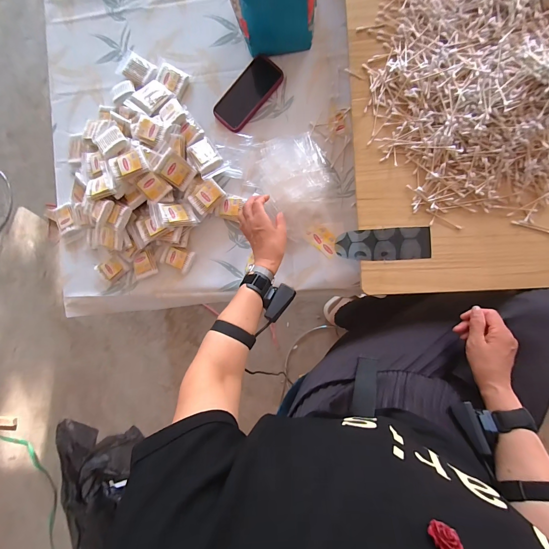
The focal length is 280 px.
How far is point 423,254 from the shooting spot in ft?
1.75

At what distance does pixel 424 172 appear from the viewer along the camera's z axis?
53.1 cm

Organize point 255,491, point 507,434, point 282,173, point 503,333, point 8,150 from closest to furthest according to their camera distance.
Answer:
point 255,491
point 507,434
point 503,333
point 282,173
point 8,150

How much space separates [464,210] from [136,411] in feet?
4.57

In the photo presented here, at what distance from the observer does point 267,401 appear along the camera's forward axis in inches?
44.85

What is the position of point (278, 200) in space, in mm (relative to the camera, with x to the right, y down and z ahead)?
(9, -161, 610)

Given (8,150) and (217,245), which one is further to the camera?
(8,150)

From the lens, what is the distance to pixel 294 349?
1.11 meters

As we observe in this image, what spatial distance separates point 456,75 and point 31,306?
169.3 cm

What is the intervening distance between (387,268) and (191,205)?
43.9 centimetres

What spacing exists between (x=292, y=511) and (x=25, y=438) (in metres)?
1.69

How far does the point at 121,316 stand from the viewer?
122.9cm

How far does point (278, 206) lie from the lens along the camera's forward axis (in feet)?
2.00

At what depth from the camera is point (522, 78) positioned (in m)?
0.47

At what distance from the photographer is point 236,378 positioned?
430mm

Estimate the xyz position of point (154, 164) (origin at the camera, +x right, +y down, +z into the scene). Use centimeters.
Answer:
(-25.5, -23.5, 59.3)

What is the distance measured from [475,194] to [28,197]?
1.70m

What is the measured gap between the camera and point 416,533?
19.8 cm

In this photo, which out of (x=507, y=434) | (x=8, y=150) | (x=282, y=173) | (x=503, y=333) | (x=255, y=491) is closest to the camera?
(x=255, y=491)

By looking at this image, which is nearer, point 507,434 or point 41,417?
point 507,434

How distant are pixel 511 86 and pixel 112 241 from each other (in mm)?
814

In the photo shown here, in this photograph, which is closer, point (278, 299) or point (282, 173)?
point (278, 299)

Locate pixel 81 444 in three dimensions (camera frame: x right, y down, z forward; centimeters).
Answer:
(-85.8, 75.6, 124.1)
